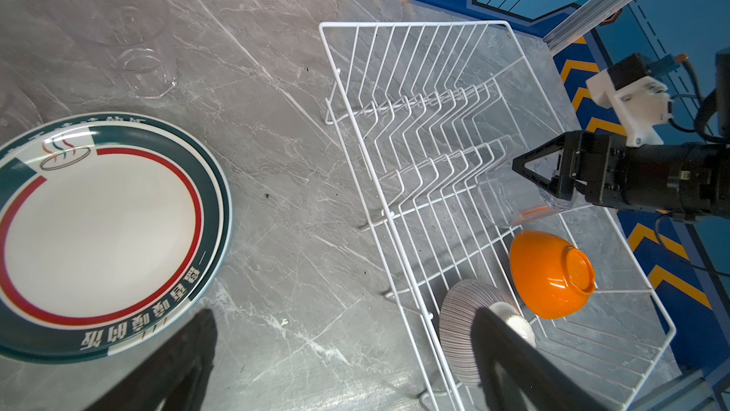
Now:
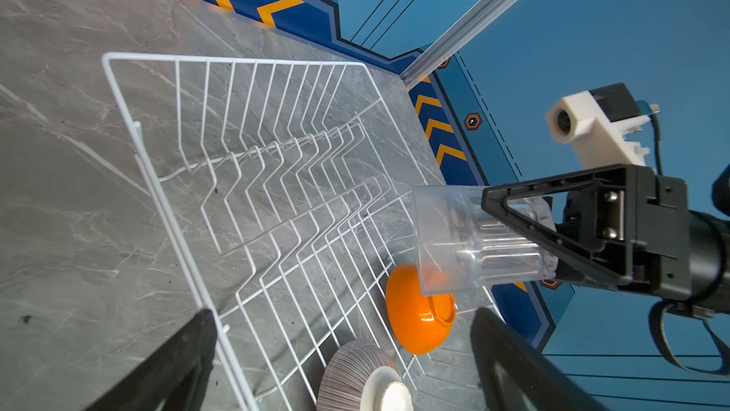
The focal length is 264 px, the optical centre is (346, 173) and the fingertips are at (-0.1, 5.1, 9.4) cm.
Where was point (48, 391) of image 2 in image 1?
[277, 239]
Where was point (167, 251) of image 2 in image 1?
[335, 173]
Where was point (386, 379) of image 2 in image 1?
[508, 312]
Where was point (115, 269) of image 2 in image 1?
[307, 178]
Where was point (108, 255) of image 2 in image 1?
[302, 168]
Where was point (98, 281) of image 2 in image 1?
[298, 183]
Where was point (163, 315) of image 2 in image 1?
[333, 215]
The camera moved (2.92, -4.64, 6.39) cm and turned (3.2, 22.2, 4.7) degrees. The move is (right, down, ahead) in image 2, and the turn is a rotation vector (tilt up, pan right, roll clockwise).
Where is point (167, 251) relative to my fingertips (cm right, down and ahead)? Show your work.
Match in image 1: (335, 173)
Lens distortion: small
With the camera's turn undone = (335, 173) rotated by (-3.2, -22.2, -4.7) degrees = (226, 194)
Parallax in x = 226 - 167 = 59 px
Pixels from centre = 226 - 346 = -120 px
Depth = (focal length * move right - pixels from centre * move ahead) / parallax = (264 * 2.92 - (-120) * 6.39) / 59 = (770.88 - (-766.8)) / 59 = 1537.68 / 59 = 26.1 cm
Right of the camera ~ -17.6 cm
Down from the camera ~ 7.2 cm
From the fingertips = (right, down, depth) - fingertips = (-17.6, 7.2, 26.1) - (-0.1, 5.1, 9.4) = (-17.5, 2.1, 16.7) cm
Between the fingers? no
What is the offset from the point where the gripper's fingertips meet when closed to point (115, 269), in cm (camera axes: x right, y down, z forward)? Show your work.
Match in image 1: (307, 178)
Lens distortion: small
With the camera's turn undone = (307, 178) rotated by (-3.2, -22.2, -4.7) degrees = (191, 203)
Parallax in x = 191 - 115 = 76 px
Pixels from centre = 191 - 346 = -155 px
Depth = (focal length * move right - pixels from centre * move ahead) / parallax = (264 * 2.92 - (-155) * 6.39) / 76 = (770.88 - (-990.45)) / 76 = 1761.33 / 76 = 23.2 cm
Right of the camera ~ -20.3 cm
Down from the camera ~ 7.9 cm
From the fingertips = (right, down, depth) - fingertips = (-20.3, 7.9, 23.2) - (-0.1, 5.1, 9.4) = (-20.2, 2.8, 13.8) cm
Between the fingers? no
